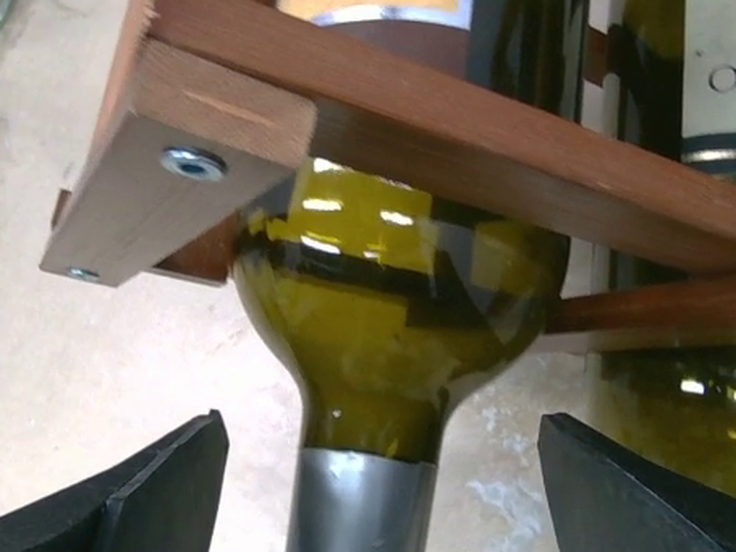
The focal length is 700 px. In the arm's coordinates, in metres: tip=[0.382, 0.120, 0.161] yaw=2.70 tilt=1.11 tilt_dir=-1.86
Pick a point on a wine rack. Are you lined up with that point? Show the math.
Wine rack: pixel (245, 88)
Where the gripper would land if lowered straight down: (381, 432)
Offset right in the image ≈ 0.011 m, ignoring height (the point only appears left of the landing spot because of the viewpoint)
Offset up in the image ≈ 0.027 m
Image right, in the arm's axes = (cos(yaw), sin(yaw)) = (cos(2.70), sin(2.70)) = (-0.904, 0.427)
Image up, in the arm's axes = (-sin(yaw), cos(yaw)) = (-0.427, -0.904)
Move = offset right × image right + offset up × image up = 0.011 × (-0.904, 0.427) + 0.027 × (-0.427, -0.904) = (-0.021, -0.020) m
Goal = tip + move = (0.382, 0.120) + (-0.021, -0.020) = (0.361, 0.100) m
Distance to move = √((-0.021)² + (-0.020)²) = 0.029 m
Lined up (within 0.02 m)? 0.029 ≥ 0.02, so no
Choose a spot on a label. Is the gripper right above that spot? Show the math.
Label: pixel (715, 93)
Where the gripper would land if lowered straight down: (381, 432)
Offset right in the image ≈ 0.081 m
Offset up in the image ≈ 0.084 m
Image right, in the arm's axes = (cos(yaw), sin(yaw)) = (cos(2.70), sin(2.70)) = (-0.904, 0.427)
Image up, in the arm's axes = (-sin(yaw), cos(yaw)) = (-0.427, -0.904)
Move = offset right × image right + offset up × image up = 0.081 × (-0.904, 0.427) + 0.084 × (-0.427, -0.904) = (-0.109, -0.041) m
Goal = tip + move = (0.382, 0.120) + (-0.109, -0.041) = (0.273, 0.079) m
Distance to move = √((-0.109)² + (-0.041)²) = 0.116 m
Lined up (within 0.02 m)? 0.116 ≥ 0.02, so no
